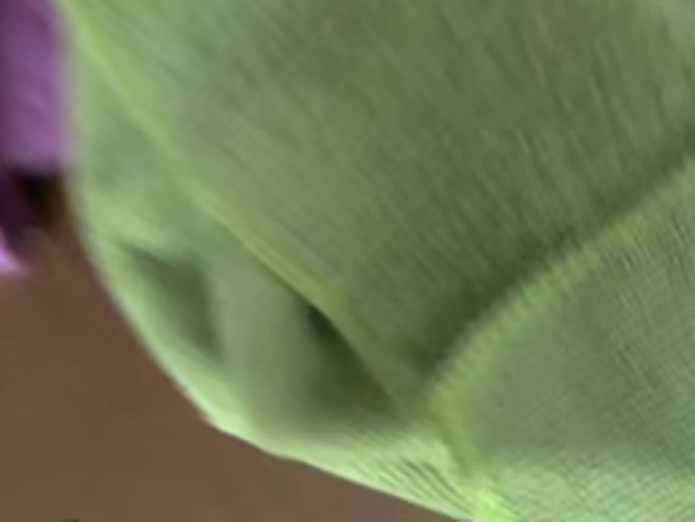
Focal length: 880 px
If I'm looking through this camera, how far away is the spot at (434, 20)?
Along the camera's viewing axis, the spot at (434, 20) is 0.136 m out.

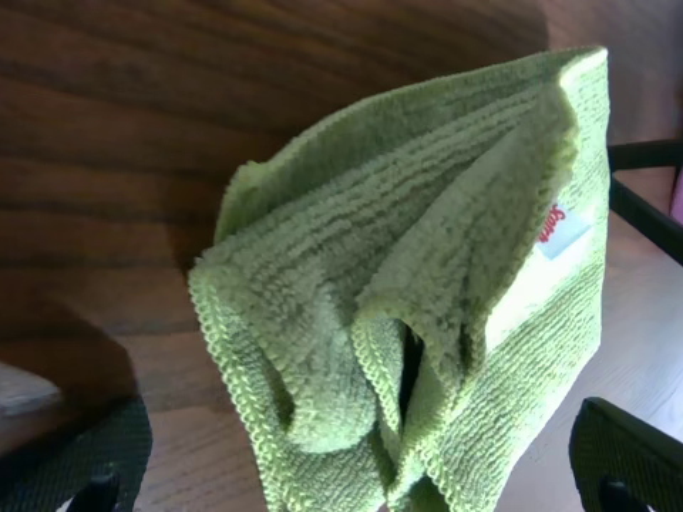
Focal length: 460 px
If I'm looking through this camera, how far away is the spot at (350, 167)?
Along the camera's viewing axis, the spot at (350, 167) is 0.115 m out.

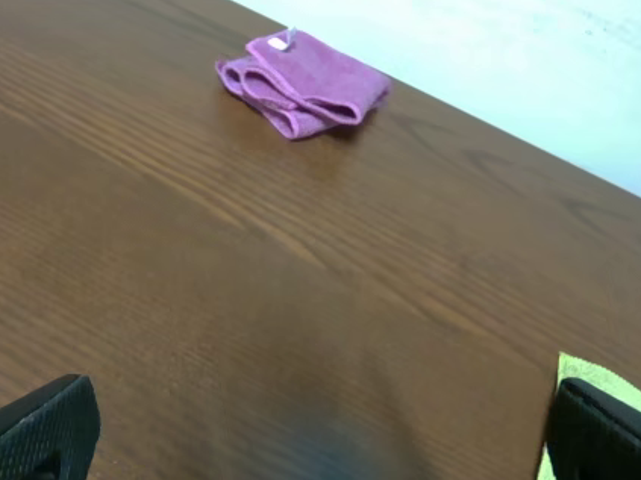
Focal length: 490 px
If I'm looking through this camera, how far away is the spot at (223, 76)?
Along the camera's viewing axis, the spot at (223, 76) is 0.427 m out.

